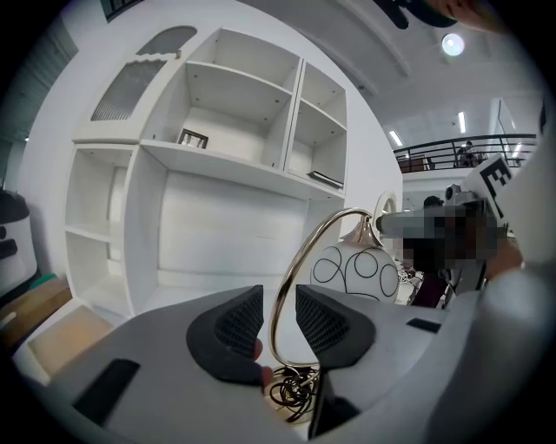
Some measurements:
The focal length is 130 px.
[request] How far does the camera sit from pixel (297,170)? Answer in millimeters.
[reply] 665mm.
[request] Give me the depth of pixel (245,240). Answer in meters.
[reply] 0.590m.
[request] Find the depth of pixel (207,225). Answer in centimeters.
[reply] 51.7cm.
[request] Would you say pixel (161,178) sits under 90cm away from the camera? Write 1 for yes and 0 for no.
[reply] 1
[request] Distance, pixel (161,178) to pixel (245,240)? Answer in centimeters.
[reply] 43.3cm.
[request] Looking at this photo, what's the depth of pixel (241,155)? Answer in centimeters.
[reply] 54.3cm.
